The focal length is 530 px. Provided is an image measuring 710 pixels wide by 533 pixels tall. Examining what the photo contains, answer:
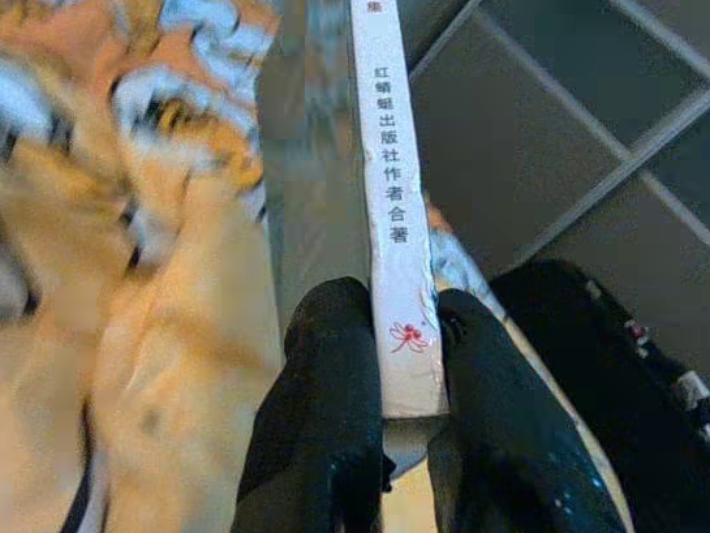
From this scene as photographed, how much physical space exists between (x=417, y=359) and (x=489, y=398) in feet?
0.043

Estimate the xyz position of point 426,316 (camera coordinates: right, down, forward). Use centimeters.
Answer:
(1.1, 0.8, 7.9)

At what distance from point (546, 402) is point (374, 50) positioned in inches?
2.94

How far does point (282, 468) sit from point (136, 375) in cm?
21.9

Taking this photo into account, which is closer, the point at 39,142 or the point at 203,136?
the point at 39,142

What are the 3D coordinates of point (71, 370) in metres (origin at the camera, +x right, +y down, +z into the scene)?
(-0.133, 0.049, 0.245)

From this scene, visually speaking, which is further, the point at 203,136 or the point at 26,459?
the point at 203,136

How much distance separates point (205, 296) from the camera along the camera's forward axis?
291mm

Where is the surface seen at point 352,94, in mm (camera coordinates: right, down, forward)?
(-1, -36, 111)

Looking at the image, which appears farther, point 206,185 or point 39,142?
point 206,185

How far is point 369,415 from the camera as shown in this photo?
65mm

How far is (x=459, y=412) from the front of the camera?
0.067m

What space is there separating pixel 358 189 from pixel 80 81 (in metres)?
0.443

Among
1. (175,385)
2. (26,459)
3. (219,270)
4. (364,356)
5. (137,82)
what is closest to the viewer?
(364,356)

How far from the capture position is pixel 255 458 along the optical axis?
0.064 m

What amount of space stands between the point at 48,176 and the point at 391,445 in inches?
10.51

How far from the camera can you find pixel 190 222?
12.57 inches

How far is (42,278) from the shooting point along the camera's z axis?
25.5 cm

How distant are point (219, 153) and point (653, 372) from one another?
0.902 meters

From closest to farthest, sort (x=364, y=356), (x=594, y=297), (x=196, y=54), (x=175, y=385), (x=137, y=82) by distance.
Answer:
(x=364, y=356) → (x=175, y=385) → (x=137, y=82) → (x=196, y=54) → (x=594, y=297)

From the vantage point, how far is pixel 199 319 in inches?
11.14

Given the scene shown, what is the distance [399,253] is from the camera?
0.274ft

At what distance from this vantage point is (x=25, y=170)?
0.853 ft
